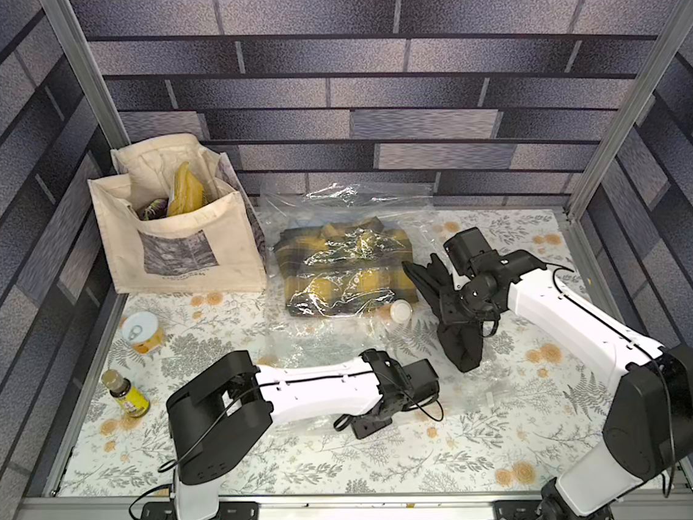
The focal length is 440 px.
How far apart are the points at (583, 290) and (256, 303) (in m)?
0.783
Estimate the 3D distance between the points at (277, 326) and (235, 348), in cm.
10.1
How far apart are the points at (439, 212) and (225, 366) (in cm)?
87.7
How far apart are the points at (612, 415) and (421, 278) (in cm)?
46.8
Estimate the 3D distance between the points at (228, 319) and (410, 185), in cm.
59.5
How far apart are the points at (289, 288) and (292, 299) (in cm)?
3.0
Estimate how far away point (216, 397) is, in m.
0.504
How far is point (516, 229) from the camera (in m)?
1.197
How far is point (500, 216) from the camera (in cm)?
122.4
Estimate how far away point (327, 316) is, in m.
1.001
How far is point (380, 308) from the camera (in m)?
1.016
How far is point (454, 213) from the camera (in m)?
1.235
